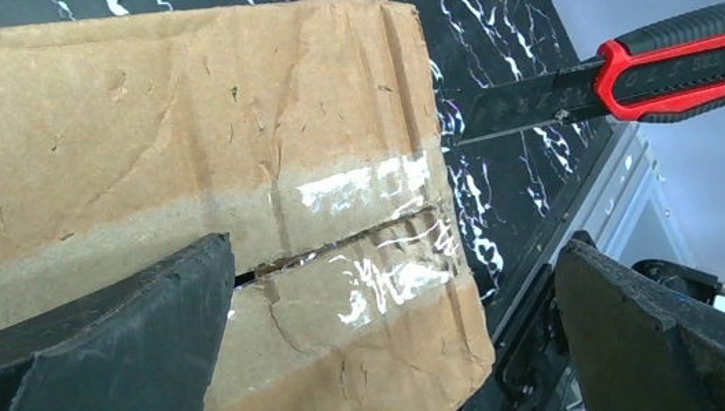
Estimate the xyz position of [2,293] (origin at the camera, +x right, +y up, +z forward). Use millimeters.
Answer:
(-69, -17, 117)

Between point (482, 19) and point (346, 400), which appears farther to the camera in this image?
point (482, 19)

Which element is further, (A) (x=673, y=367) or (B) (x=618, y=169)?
(B) (x=618, y=169)

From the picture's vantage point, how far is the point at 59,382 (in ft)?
0.262

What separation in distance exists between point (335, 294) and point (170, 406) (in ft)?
0.188

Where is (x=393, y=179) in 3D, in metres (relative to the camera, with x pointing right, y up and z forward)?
(0.009, 0.008, 0.175)

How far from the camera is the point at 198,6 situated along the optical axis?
371 millimetres

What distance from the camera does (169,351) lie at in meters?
0.116

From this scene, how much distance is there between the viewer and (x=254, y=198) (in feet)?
0.500

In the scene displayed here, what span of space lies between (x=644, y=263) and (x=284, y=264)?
42.2 centimetres

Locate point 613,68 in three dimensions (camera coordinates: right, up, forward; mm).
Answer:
(76, 42, 174)

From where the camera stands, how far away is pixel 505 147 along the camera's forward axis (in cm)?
55.2

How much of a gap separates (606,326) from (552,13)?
1.910 feet

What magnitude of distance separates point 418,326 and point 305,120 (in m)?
0.069

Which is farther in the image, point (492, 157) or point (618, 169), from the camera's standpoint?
point (618, 169)

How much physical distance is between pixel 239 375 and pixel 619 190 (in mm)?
634

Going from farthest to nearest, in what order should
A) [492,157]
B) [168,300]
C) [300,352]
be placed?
[492,157] > [300,352] > [168,300]

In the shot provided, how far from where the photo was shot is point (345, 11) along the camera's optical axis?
17.1 centimetres

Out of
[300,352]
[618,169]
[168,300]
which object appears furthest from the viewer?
[618,169]

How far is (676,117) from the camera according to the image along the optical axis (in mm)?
183

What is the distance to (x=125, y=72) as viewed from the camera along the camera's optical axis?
13.4 centimetres

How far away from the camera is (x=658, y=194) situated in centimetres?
74.3

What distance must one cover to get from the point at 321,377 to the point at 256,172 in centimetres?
5.7
